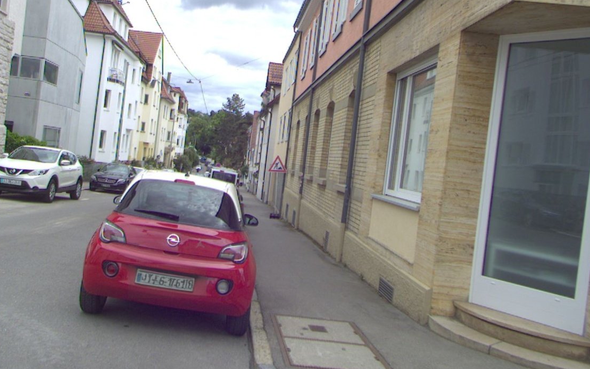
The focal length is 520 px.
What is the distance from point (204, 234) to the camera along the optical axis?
491cm

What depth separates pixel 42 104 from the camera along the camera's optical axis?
25.5 metres

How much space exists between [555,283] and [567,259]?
28 centimetres

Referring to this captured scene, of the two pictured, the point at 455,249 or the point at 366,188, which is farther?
the point at 366,188

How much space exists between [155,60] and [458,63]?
58585mm

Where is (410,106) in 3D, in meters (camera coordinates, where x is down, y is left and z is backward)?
(-1.17, -1.74, -8.33)

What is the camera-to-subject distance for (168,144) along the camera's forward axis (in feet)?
254

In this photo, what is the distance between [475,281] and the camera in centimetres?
616

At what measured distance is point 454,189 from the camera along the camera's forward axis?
6.11 meters

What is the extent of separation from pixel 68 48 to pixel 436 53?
2640 centimetres

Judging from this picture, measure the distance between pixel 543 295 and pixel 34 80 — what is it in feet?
101

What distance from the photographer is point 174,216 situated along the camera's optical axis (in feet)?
16.4

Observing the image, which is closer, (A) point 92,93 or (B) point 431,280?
(B) point 431,280

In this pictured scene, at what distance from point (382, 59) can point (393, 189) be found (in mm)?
2207

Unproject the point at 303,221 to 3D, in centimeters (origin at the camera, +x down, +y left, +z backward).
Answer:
(108, -22, -1663)

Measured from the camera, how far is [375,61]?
9.86 m

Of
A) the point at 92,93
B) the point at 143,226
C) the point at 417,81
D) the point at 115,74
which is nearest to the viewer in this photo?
the point at 143,226

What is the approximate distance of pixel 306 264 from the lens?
10.2 metres

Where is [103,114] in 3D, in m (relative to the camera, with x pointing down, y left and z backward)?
(-5.27, 15.08, -39.54)

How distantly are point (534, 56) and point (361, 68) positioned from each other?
15.5 feet

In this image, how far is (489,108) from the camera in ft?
20.0

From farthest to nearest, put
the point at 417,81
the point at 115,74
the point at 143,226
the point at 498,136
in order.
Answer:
the point at 115,74 → the point at 417,81 → the point at 498,136 → the point at 143,226

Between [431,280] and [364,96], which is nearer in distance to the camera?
[431,280]
